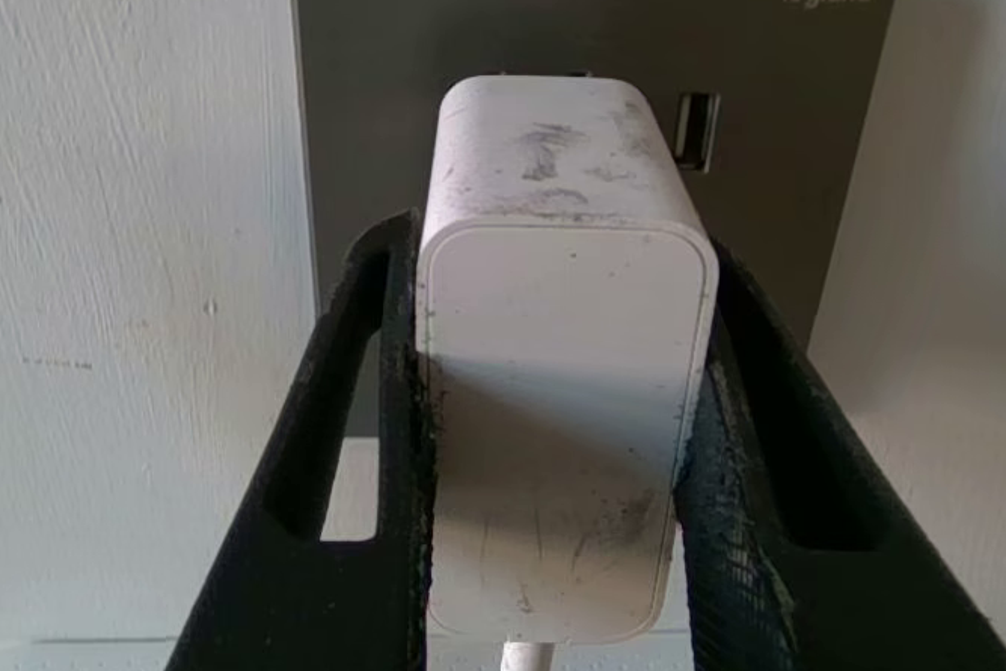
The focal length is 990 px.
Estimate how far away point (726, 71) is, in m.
0.15
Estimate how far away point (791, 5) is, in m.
0.15
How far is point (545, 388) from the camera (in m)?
0.10
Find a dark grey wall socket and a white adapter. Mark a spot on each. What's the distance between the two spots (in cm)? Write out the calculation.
Dark grey wall socket: at (733, 27), depth: about 14.9 cm
White adapter: at (566, 269), depth: about 9.3 cm
Offset in the image plane: about 5.0 cm
Depth offset = 14.9 - 9.3 = 5.6 cm
Distance = sqrt(offset in the image plane^2 + depth offset^2) = sqrt(5.0^2 + 5.6^2) = 7.5 cm
